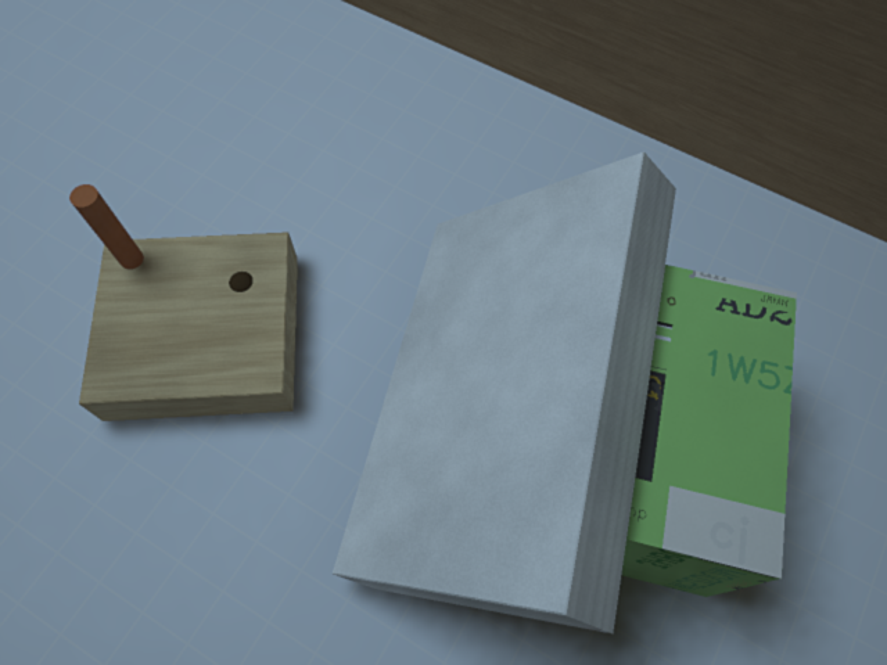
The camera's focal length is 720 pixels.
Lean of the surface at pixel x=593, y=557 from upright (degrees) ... 45°
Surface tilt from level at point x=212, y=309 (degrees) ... 0°
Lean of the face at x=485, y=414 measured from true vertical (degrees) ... 45°
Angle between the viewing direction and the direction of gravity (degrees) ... 25°
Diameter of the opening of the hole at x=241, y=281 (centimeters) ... 1.1 cm
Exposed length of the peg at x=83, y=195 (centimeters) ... 4.9 cm
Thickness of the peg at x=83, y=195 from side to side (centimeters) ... 1.1 cm
